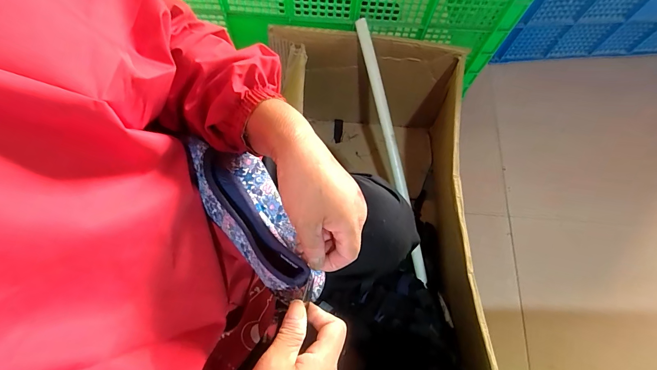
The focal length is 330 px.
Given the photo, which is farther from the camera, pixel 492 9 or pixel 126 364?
pixel 492 9

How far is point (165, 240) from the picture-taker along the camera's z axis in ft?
0.97

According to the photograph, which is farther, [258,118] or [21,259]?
[258,118]

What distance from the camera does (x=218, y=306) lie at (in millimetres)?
344

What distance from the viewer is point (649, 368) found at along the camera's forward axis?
31.15 inches

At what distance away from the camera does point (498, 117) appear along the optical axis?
947 millimetres

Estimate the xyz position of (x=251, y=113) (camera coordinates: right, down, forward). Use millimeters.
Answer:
(-70, -64, 295)

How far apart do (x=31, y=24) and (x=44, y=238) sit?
0.385 feet

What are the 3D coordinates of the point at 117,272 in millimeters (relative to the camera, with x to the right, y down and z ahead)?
(-159, 66, 247)

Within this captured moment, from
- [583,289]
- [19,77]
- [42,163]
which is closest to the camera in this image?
[19,77]

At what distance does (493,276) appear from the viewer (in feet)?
2.73

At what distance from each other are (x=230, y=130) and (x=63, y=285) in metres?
0.17

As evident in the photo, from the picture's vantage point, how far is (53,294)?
201 millimetres

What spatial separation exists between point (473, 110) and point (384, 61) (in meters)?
0.36

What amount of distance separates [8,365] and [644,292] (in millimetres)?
1222

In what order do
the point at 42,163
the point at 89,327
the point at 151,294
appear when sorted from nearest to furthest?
1. the point at 42,163
2. the point at 89,327
3. the point at 151,294

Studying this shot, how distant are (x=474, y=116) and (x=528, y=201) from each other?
0.28 meters

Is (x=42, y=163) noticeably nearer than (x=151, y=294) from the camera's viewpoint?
Yes

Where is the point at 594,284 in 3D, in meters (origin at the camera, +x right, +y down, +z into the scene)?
(0.681, 0.255, 0.840)

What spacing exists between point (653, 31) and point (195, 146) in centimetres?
137.6

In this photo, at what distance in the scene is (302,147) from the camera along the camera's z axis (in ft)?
0.91

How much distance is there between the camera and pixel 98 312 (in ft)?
0.77

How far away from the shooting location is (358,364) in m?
0.70
